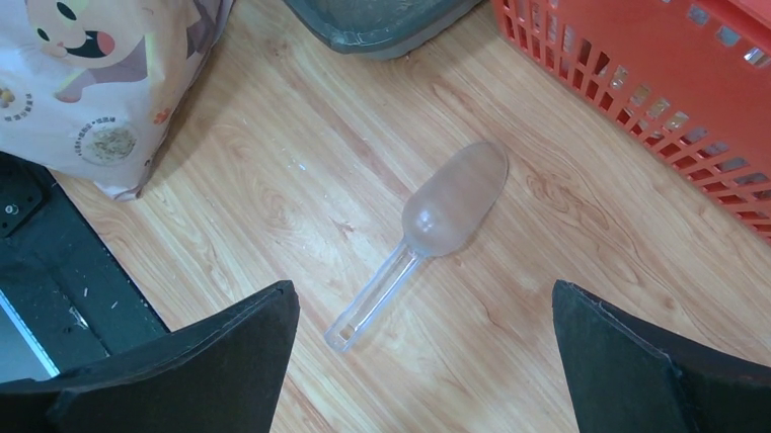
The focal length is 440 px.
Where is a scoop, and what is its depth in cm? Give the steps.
Location: (446, 209)
Endpoints: (326, 330), (505, 152)
Size in the image = √((505 - 326)² + (330 - 152)²) = 252 px
Actual size ≈ 23.4 cm
Depth = focal length × actual size / size in the image = 440 × 23.4 / 252 = 40.9 cm
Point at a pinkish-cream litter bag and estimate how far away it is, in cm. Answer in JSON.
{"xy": [102, 58], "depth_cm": 35.0}
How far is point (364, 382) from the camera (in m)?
0.402
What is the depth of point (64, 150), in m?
0.370
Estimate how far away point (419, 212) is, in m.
0.373
